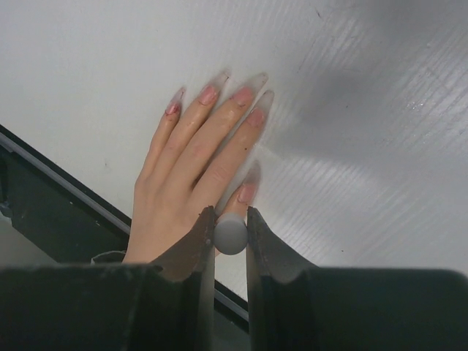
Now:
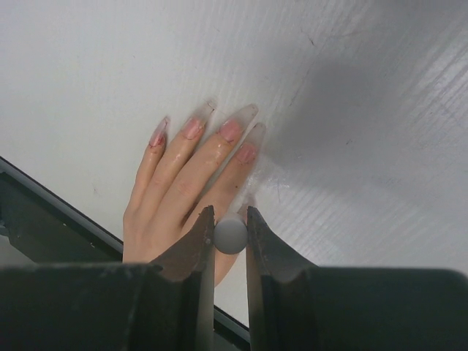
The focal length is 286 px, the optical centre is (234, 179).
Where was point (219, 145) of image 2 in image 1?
[232, 110]
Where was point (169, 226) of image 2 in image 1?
[180, 187]
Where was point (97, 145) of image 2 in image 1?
[113, 117]
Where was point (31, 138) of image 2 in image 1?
[47, 113]
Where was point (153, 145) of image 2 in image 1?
[169, 113]
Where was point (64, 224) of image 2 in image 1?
[71, 202]
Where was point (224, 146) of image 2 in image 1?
[236, 110]
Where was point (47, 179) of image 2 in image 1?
[58, 155]
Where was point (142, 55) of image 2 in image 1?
[165, 28]
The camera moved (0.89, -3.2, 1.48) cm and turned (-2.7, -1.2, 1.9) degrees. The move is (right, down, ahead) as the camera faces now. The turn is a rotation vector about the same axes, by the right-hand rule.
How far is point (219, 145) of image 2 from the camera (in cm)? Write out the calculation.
Match in image 1: (232, 110)
Lens distortion: small
Corrected for the turn = (232, 110) rotated by (2.7, 1.2, -1.9) degrees = (235, 96)
Disparity in y = 96 − 145 = -49 px
Pixels from centre = 96 − 179 = -83 px
Depth = (focal length × move down − pixels from centre × move ahead) ÷ disparity = (286 × (-3.2) − (-83) × 1.48) ÷ (-49) = (-915.2 − (-122.84)) ÷ (-49) = -792.36 ÷ (-49) = 16.2 cm
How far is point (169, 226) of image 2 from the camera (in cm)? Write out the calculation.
Match in image 1: (180, 187)
Lens distortion: small
Corrected for the turn = (180, 187) rotated by (2.7, 1.2, -1.9) degrees = (186, 175)
Disparity in y = 175 − 226 = -51 px
Pixels from centre = 175 − 179 = -4 px
Depth = (focal length × move down − pixels from centre × move ahead) ÷ disparity = (286 × (-3.2) − (-4) × 1.48) ÷ (-51) = (-915.2 − (-5.92)) ÷ (-51) = -909.28 ÷ (-51) = 17.8 cm
